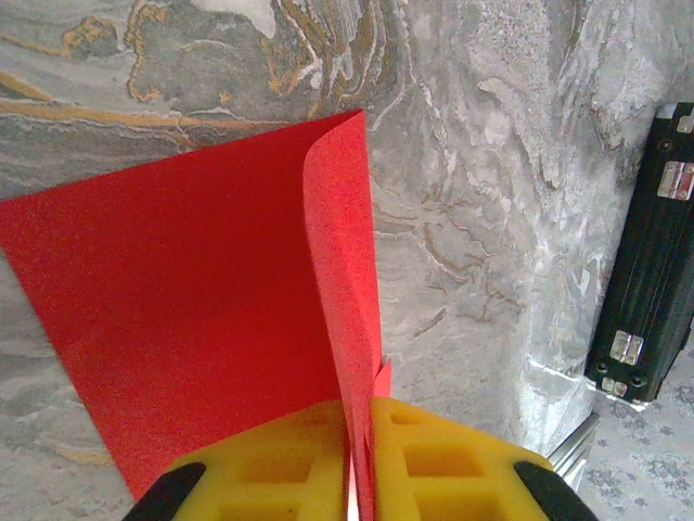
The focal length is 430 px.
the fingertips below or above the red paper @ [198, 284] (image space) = below
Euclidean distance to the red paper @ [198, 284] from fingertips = 4.9 cm
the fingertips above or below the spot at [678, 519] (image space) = above
